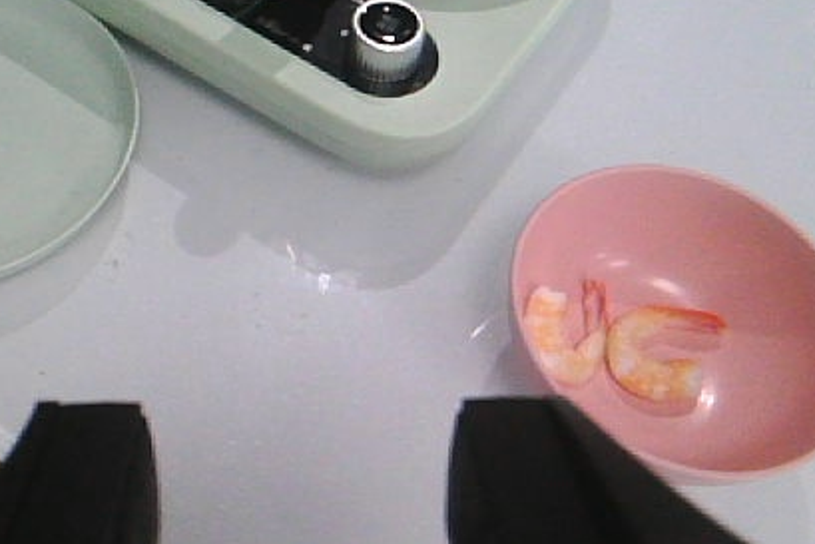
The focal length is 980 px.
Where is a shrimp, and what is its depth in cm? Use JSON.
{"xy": [572, 365], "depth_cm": 40.6}
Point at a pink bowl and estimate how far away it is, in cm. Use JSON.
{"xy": [666, 236], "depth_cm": 42.4}
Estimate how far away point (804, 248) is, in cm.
39.7
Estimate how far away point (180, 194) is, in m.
0.46
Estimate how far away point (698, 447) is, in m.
0.39
